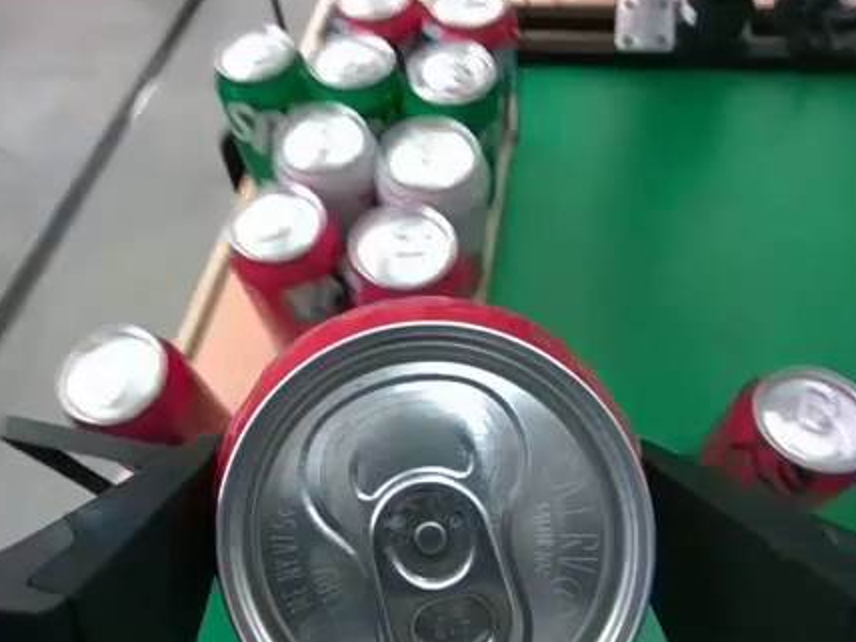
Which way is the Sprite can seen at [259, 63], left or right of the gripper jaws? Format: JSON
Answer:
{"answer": "left"}
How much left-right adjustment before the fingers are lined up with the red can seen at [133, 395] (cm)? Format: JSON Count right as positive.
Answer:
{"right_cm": -12.2}
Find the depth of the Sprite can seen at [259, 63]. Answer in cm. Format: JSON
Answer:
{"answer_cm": 42.7}
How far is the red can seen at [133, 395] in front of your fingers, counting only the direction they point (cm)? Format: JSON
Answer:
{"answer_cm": 19.0}
